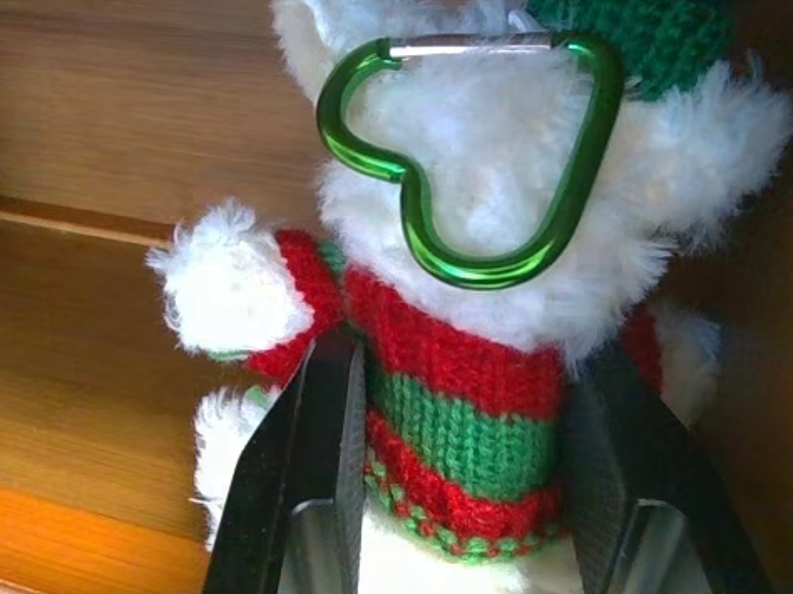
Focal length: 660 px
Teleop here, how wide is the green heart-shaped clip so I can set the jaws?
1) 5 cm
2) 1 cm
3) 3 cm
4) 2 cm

3

